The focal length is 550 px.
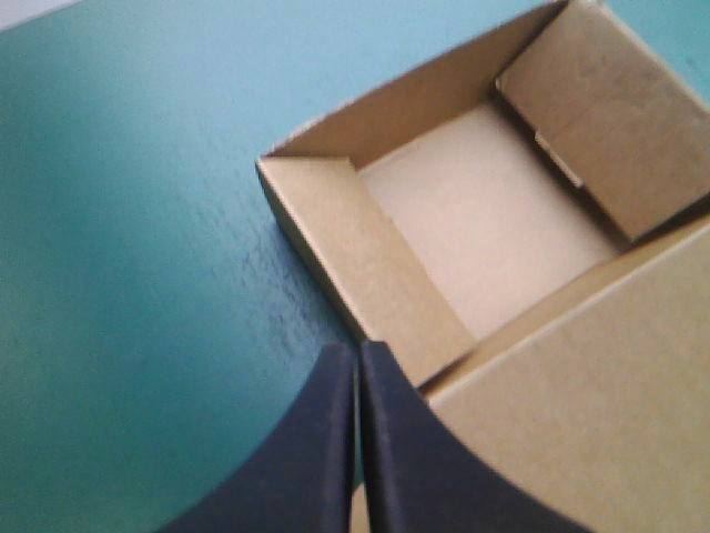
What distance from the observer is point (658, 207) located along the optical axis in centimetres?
39.1

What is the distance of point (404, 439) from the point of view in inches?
3.10

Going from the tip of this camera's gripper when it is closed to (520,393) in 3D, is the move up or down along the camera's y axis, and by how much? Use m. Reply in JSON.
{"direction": "down", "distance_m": 0.045}

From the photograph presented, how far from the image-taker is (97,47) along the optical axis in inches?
20.19

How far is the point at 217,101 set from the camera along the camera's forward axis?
493 mm

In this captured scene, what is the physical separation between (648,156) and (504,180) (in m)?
0.11

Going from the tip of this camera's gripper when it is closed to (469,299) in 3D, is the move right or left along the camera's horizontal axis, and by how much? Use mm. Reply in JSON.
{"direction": "right", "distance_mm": 91}

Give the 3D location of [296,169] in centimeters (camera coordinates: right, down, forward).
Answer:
(-3.7, -4.8, 37.3)

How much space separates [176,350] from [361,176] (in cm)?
20.3

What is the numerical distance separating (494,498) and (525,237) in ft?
1.32

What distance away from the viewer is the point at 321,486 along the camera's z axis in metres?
0.07

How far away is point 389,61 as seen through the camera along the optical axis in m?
0.51

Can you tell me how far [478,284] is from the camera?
0.43 meters

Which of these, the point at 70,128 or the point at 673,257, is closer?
the point at 673,257

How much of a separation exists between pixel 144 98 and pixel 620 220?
1.353 ft

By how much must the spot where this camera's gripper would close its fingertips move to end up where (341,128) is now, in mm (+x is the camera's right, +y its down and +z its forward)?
(-8, -109, 263)

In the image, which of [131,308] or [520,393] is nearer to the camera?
[520,393]

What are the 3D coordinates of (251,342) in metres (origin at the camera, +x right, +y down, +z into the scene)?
(-0.076, 0.079, 0.418)

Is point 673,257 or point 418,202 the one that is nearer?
point 673,257

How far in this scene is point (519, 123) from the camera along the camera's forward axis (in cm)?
48.0

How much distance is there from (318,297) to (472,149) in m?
0.18

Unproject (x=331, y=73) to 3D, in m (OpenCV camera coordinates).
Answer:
(-0.018, -0.151, 0.503)

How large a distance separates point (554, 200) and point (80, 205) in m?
0.39

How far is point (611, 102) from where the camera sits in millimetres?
386

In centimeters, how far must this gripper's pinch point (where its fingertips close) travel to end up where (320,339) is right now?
30.3
